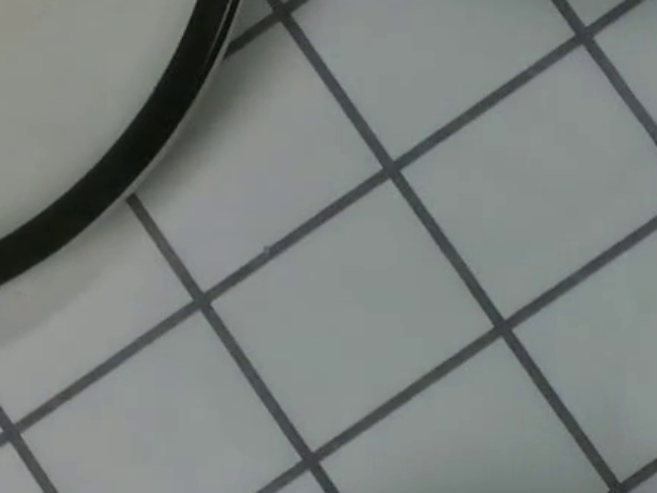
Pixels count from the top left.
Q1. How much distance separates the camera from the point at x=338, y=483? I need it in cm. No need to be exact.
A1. 27 cm

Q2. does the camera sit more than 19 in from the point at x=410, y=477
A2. nope

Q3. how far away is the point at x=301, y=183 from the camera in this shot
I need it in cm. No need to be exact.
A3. 28 cm

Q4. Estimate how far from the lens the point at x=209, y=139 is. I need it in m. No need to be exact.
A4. 0.28 m

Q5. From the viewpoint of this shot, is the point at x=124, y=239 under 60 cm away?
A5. yep

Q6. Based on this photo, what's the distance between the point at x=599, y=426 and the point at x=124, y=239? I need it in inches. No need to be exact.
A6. 4 in

